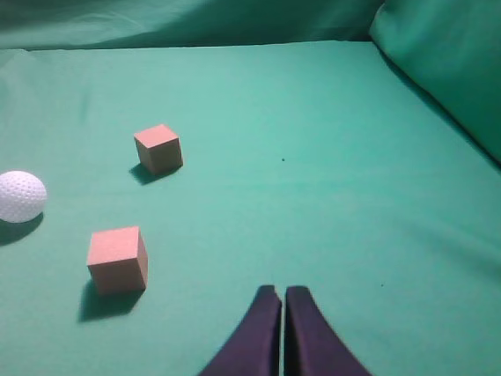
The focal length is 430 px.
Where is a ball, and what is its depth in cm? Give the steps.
Location: (19, 195)
Edge pixels: (23, 172), (23, 222)
Size in the image = 222 - 172 = 50 px
Physical size ≈ 3.8 cm
Depth = focal length * physical size / size in the image = 430 * 3.8 / 50 = 32.7 cm
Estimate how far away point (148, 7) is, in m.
0.65
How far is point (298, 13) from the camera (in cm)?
65.6
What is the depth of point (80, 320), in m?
0.27
